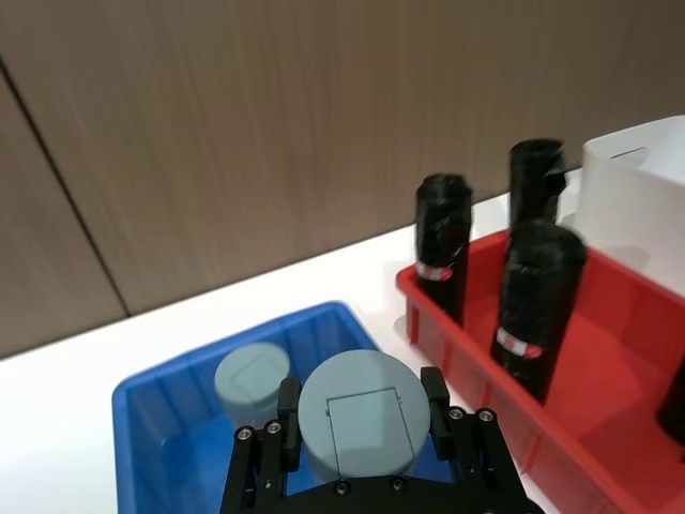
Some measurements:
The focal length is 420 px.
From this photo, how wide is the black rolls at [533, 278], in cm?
3.8 centimeters
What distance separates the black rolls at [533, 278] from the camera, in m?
0.229 meters
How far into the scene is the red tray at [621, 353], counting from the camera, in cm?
36.3 centimeters
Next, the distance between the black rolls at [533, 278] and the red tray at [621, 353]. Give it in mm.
207 millimeters
